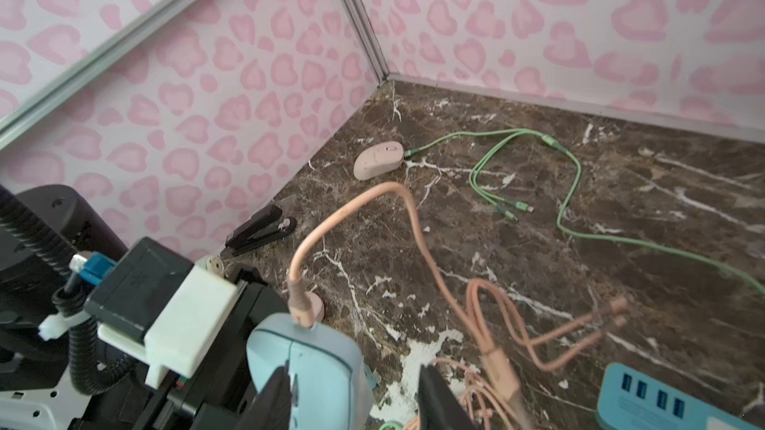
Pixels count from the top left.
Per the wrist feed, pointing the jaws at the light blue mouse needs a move down.
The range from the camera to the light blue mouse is 133 millimeters.
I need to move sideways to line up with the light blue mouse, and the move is 9 millimeters left.
